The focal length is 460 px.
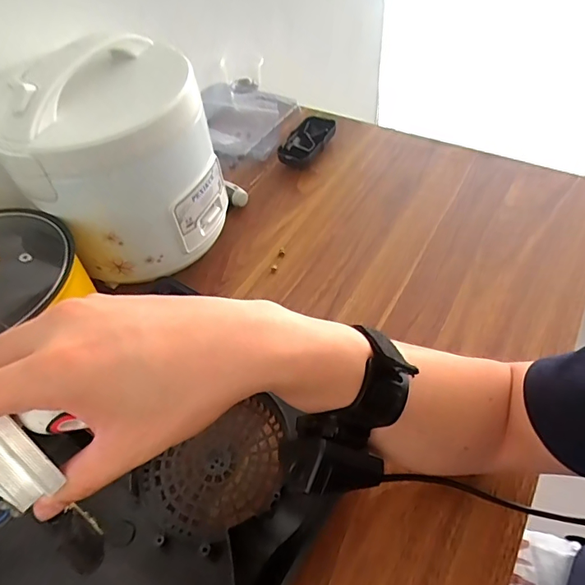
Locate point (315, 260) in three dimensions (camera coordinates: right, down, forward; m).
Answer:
(0.027, -0.039, 0.557)

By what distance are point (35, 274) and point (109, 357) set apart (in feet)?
1.153

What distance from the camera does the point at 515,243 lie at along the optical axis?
1.792 feet

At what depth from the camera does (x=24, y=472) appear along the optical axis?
212mm

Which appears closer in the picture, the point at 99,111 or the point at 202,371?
the point at 202,371

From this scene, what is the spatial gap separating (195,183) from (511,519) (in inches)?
16.59

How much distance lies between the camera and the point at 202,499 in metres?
0.381

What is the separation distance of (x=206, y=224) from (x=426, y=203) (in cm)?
28.8

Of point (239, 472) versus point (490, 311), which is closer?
point (239, 472)

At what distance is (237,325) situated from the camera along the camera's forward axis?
8.92 inches

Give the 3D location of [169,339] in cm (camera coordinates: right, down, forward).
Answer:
(-5.6, 2.2, 21.2)

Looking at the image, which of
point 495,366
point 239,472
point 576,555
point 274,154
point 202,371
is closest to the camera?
point 202,371

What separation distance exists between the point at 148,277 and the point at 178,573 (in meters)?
0.299

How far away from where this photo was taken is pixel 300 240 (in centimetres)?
58.5

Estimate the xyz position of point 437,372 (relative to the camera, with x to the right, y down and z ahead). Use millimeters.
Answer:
(97, 53, 310)

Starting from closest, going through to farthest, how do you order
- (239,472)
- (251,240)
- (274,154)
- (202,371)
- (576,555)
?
(202,371)
(239,472)
(576,555)
(251,240)
(274,154)

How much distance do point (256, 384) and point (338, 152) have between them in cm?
55.9

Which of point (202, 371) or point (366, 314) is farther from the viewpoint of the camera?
point (366, 314)

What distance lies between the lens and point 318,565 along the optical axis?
358 millimetres

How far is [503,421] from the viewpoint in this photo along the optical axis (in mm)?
320

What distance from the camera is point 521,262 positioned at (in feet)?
1.743

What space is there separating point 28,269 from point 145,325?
0.344 meters

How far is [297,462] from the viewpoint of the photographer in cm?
26.0
